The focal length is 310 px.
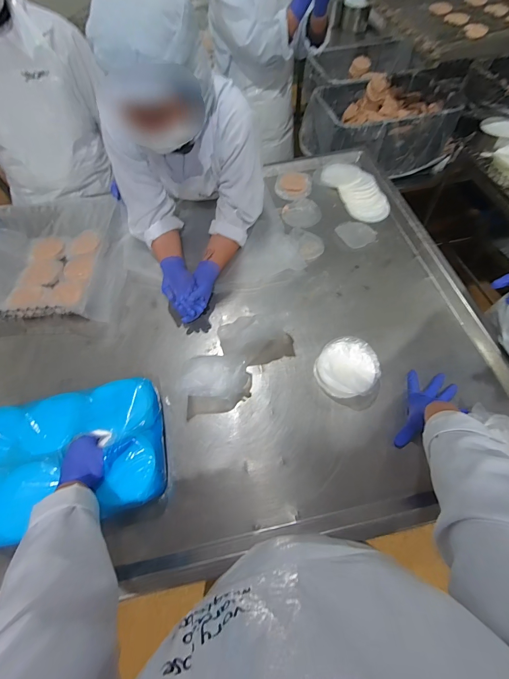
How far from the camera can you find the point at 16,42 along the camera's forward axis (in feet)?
2.676

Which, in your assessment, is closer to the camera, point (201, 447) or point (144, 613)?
point (144, 613)

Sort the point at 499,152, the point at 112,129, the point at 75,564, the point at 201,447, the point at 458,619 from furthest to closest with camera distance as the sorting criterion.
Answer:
the point at 499,152
the point at 112,129
the point at 201,447
the point at 75,564
the point at 458,619

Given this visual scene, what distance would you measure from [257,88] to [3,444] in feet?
4.860

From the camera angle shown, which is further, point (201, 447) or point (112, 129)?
point (112, 129)

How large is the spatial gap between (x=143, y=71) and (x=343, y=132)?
2.995 ft

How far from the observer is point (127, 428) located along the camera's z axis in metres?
0.602

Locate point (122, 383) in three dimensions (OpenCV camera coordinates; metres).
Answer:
(-0.281, 0.094, 0.664)

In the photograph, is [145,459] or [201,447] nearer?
[145,459]

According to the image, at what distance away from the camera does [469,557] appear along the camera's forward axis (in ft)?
0.952

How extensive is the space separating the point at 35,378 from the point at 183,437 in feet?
1.335

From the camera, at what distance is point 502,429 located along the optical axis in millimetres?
574

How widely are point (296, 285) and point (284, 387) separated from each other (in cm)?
29.4

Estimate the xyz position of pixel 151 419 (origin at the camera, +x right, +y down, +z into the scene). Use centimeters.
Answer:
(-20.9, 16.3, 63.3)

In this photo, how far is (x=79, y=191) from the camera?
1.075 m

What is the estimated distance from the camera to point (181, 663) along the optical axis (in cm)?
22.0

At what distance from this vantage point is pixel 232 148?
74.5cm

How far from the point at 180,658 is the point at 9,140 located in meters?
1.306

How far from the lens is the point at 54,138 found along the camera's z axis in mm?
968

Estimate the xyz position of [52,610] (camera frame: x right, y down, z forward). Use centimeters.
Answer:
(-20.1, 27.1, 31.1)

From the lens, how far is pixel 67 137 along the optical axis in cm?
96.9

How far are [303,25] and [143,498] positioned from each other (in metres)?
1.613

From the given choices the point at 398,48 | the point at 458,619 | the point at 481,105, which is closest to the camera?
the point at 458,619
